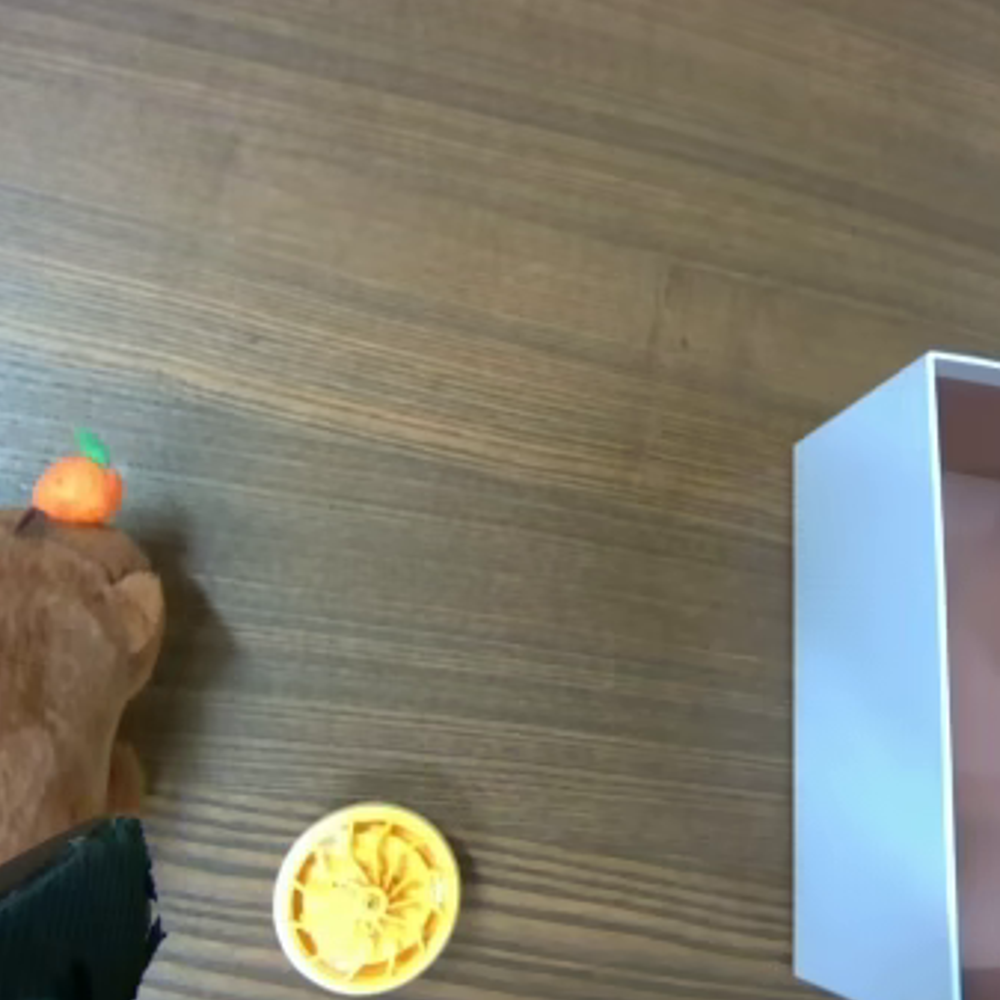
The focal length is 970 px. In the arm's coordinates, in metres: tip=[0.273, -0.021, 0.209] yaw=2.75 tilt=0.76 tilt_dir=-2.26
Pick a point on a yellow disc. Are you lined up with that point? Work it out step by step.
Yellow disc: pixel (366, 894)
Going straight down, the gripper lands at: (422, 811)
Offset right in the picture ≈ -0.017 m
Offset up in the picture ≈ -0.022 m
Picture right, in the arm's axes = (cos(yaw), sin(yaw)) = (cos(2.75), sin(2.75)) = (-0.924, 0.382)
Picture up, in the arm's axes = (-sin(yaw), cos(yaw)) = (-0.382, -0.924)
Move = offset right × picture right + offset up × picture up = -0.017 × (-0.924, 0.382) + (-0.022) × (-0.382, -0.924) = (0.024, 0.014) m
Goal = tip + move = (0.273, -0.021) + (0.024, 0.014) = (0.297, -0.007) m
Distance to move = √(0.024² + 0.014²) = 0.028 m
Lined up (within 0.02 m)? 0.028 ≥ 0.02, so no
